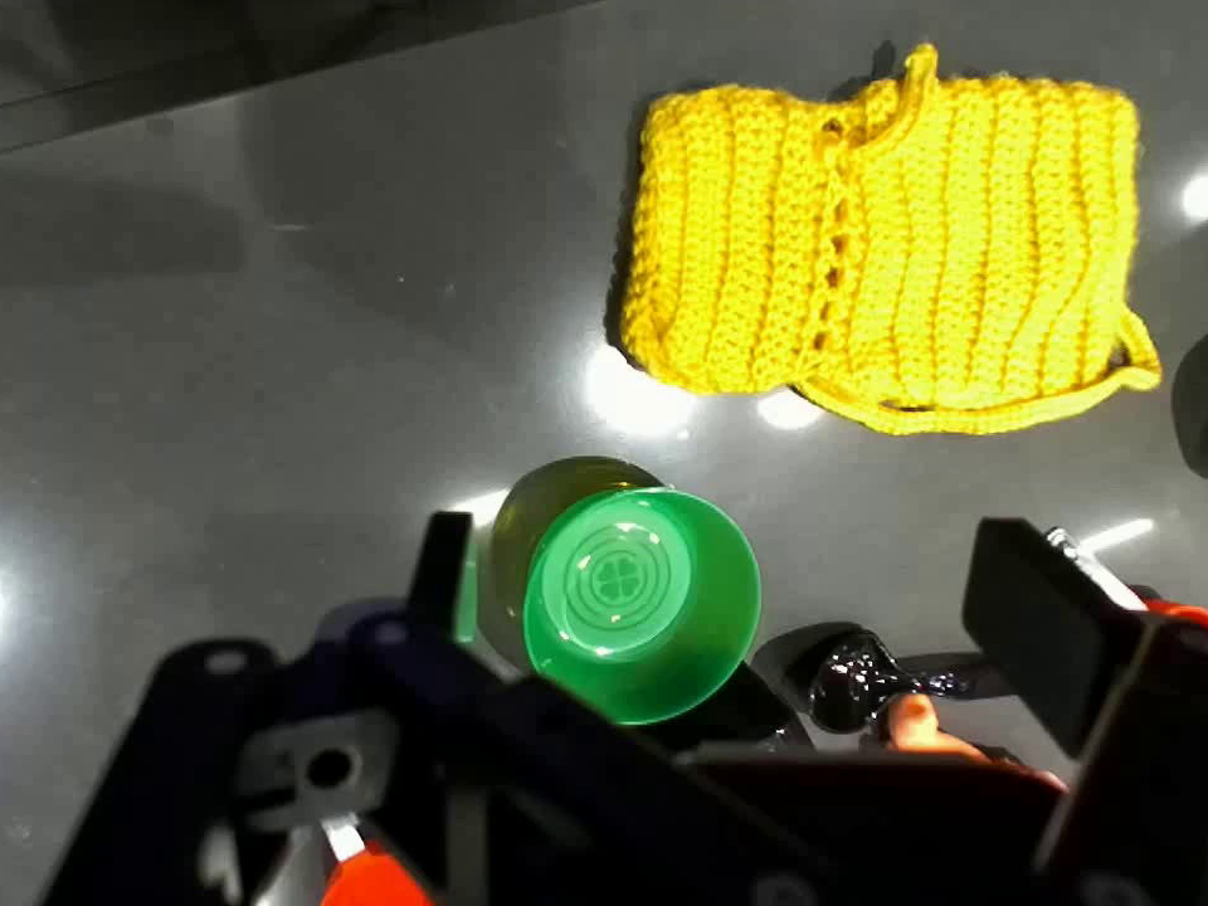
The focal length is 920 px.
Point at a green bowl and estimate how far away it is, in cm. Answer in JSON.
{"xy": [642, 602], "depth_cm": 48.7}
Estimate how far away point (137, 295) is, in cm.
40.5
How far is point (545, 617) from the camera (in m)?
0.470
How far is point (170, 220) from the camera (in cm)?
40.2
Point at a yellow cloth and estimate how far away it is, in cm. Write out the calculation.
Pixel: (883, 234)
Edges: (631, 270), (1133, 222)
Size in pixels = √((1133 − 631)² + (270 − 222)²) = 504 px
Physical size ≈ 26.4 cm
Distance = focal length × physical size ÷ size in pixels = 920 × 26.4 ÷ 504 = 48.2 cm
